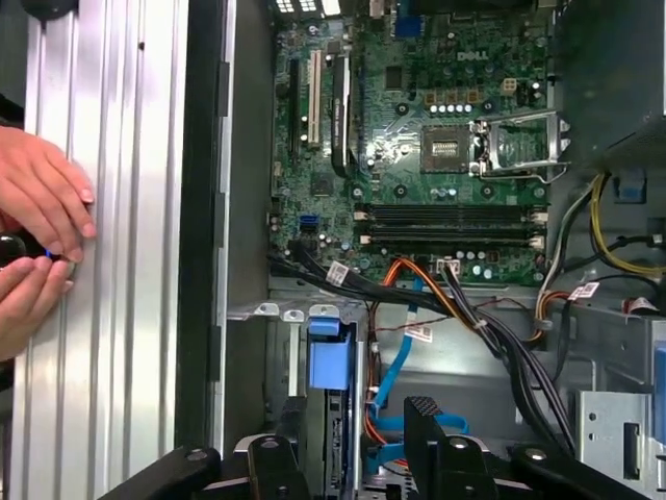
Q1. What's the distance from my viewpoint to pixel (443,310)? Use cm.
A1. Approximately 31.5 centimetres.

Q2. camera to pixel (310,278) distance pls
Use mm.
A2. I'd say 325 millimetres.

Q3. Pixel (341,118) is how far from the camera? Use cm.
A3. Looks like 31.1 centimetres.

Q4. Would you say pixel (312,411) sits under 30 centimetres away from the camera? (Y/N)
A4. Y.

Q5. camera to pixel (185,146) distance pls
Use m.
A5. It's roughly 0.235 metres from the lens.

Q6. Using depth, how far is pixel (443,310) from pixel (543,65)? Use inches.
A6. My estimate is 9.2 inches.

